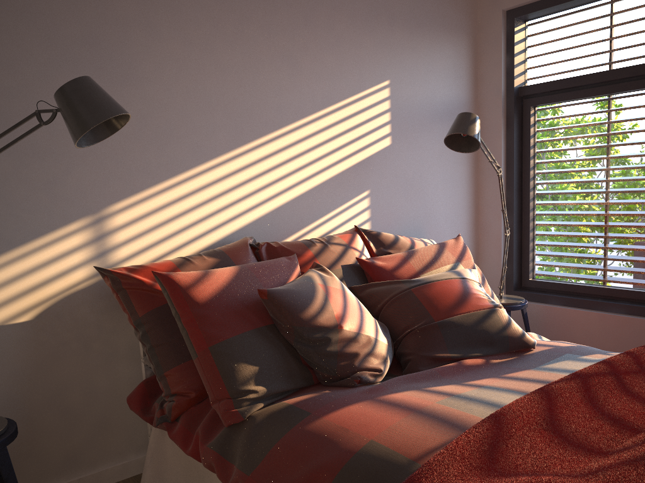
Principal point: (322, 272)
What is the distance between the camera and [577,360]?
217 cm

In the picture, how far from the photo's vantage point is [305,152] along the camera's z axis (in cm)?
298

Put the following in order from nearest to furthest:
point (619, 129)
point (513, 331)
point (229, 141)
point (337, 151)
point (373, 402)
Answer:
1. point (373, 402)
2. point (513, 331)
3. point (229, 141)
4. point (337, 151)
5. point (619, 129)

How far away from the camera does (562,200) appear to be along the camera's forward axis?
3689 millimetres

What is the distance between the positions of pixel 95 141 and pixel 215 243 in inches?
37.5

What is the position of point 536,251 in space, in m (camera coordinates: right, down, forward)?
(1.49, -0.15, 3.87)

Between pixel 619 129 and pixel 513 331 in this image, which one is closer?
pixel 513 331

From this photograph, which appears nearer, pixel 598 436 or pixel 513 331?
pixel 598 436

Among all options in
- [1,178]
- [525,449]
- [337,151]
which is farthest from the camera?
[337,151]

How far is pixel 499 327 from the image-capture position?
230 centimetres

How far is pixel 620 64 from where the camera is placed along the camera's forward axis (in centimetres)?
331

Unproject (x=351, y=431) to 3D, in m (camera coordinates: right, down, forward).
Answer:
(0.08, 0.47, 1.65)

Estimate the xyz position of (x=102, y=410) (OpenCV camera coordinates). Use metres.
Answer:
(-0.95, 0.60, 2.41)

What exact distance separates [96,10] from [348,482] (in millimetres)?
2046

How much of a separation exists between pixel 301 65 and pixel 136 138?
3.27ft

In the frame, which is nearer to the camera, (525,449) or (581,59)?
(525,449)

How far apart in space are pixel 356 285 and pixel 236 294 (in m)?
0.76

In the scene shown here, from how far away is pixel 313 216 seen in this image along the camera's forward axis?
305 cm

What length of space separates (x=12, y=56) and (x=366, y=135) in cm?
184

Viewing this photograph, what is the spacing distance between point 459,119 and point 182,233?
1.55 meters

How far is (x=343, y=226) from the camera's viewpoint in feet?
10.5

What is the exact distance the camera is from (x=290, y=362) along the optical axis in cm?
205

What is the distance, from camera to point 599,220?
11.5ft
